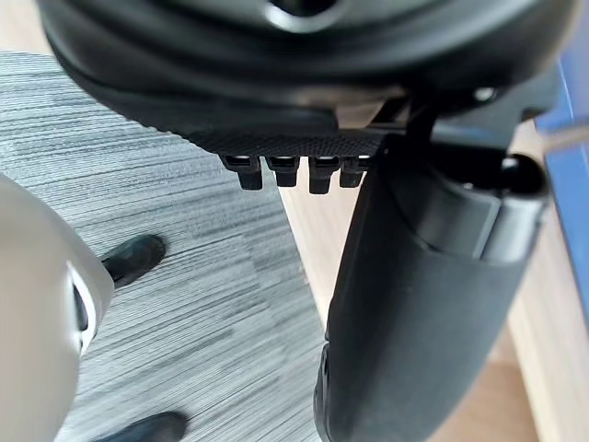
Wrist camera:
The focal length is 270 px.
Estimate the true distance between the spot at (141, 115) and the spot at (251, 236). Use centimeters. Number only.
58.3

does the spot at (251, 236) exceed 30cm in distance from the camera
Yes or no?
yes

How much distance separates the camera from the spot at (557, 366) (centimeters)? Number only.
27.5

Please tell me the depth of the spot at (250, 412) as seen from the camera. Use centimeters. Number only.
60.0

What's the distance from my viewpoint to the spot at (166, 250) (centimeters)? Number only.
55.2

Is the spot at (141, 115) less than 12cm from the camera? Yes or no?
yes

